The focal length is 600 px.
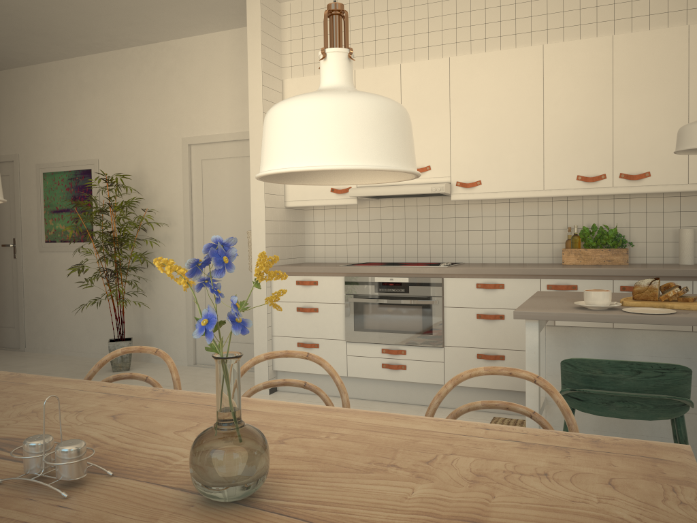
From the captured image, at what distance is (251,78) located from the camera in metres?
4.33

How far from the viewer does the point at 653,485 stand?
0.91 m

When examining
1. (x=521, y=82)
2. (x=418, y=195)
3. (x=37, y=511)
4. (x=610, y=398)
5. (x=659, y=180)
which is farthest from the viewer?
(x=418, y=195)

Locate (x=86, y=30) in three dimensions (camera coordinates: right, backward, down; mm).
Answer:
(-2193, -5059, -1900)

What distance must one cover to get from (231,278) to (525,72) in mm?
2892

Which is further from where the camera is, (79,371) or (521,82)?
(79,371)

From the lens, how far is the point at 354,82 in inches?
170

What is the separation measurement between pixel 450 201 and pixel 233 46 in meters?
2.31

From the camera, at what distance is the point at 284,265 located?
4.39m

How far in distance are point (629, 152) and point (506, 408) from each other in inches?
110

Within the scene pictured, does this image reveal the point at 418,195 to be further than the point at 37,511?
Yes

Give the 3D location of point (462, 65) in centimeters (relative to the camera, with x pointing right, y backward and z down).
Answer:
(76, -400, -127)

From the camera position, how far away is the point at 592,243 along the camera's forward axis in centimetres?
389

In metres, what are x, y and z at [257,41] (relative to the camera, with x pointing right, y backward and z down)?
(-0.65, -4.30, -1.53)

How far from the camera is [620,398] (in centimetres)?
185

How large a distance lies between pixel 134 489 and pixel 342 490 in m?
0.32

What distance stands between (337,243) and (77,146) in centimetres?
290

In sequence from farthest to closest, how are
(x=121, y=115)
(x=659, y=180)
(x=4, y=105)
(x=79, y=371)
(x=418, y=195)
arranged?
(x=4, y=105), (x=121, y=115), (x=79, y=371), (x=418, y=195), (x=659, y=180)

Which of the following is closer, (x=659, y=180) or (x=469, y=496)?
(x=469, y=496)

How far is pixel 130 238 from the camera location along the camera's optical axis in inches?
215

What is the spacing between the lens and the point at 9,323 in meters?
6.37

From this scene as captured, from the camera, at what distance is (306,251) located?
4894mm

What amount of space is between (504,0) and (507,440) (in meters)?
3.48
